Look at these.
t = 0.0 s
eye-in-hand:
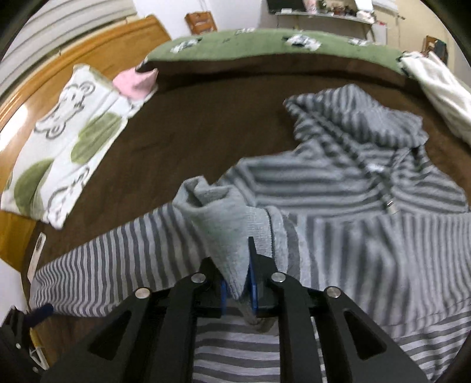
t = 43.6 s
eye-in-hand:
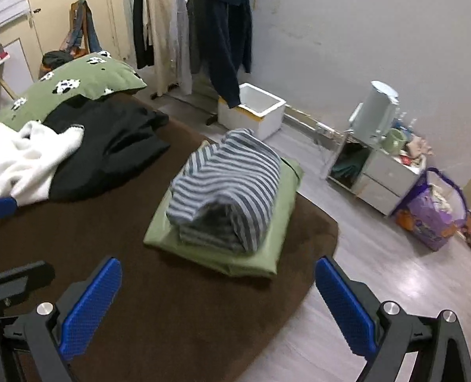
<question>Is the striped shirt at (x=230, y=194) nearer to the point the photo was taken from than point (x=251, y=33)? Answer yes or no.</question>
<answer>Yes.</answer>
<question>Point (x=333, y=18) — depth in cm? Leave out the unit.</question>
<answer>92.3</answer>
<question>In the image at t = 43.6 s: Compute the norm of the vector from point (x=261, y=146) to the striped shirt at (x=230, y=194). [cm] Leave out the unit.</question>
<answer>19.0</answer>
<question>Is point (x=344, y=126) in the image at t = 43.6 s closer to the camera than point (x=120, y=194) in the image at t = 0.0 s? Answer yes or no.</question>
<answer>No.</answer>
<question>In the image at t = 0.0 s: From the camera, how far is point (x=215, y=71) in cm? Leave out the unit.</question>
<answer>48.2</answer>
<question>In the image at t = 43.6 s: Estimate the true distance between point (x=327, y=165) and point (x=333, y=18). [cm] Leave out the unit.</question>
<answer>81.2</answer>
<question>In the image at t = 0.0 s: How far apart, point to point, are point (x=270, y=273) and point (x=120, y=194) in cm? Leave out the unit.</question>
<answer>31.5</answer>
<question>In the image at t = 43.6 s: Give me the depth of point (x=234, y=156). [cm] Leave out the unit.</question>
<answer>53.1</answer>
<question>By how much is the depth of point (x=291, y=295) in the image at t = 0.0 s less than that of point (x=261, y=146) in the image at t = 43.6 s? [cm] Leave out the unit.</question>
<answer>49.9</answer>
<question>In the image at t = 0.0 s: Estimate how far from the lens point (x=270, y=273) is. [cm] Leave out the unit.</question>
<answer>8.1</answer>
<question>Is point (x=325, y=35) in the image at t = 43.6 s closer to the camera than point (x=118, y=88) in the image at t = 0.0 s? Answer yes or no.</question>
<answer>No.</answer>
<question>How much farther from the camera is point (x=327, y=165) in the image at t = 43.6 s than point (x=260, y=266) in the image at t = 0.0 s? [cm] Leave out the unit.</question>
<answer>119.5</answer>
